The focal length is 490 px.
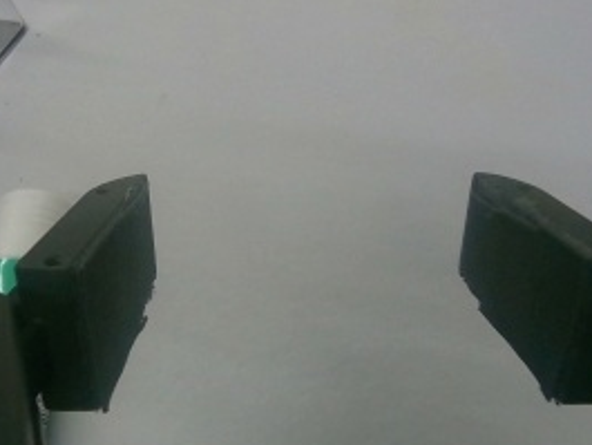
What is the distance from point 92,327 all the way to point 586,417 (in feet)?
0.419

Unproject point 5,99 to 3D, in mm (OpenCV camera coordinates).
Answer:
(-133, -56, 215)

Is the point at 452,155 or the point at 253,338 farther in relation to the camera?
the point at 452,155

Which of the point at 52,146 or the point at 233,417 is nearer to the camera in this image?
the point at 233,417

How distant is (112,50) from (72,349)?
7.61 inches

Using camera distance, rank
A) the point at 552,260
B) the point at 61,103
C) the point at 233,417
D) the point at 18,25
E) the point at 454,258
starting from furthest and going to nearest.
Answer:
the point at 18,25, the point at 61,103, the point at 454,258, the point at 233,417, the point at 552,260

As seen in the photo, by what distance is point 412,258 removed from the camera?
159mm

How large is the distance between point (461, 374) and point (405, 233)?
4.7cm

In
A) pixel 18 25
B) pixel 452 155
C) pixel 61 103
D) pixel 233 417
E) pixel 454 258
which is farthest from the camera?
pixel 18 25

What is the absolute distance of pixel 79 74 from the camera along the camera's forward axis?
0.219 meters

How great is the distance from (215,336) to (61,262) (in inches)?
3.41

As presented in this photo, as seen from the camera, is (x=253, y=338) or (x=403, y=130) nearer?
(x=253, y=338)

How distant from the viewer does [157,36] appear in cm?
22.8

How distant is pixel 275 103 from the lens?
0.199 meters

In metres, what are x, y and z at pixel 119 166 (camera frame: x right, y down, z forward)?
(-0.070, -0.022, 0.188)

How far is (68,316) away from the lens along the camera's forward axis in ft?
0.228

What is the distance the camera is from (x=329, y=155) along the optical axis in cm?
18.3

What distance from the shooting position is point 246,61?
0.214 meters

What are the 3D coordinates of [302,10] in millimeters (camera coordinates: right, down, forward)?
(3, -101, 229)

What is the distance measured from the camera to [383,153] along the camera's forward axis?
18.2 cm

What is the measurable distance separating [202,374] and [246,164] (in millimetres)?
78

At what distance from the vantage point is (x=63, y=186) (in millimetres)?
185
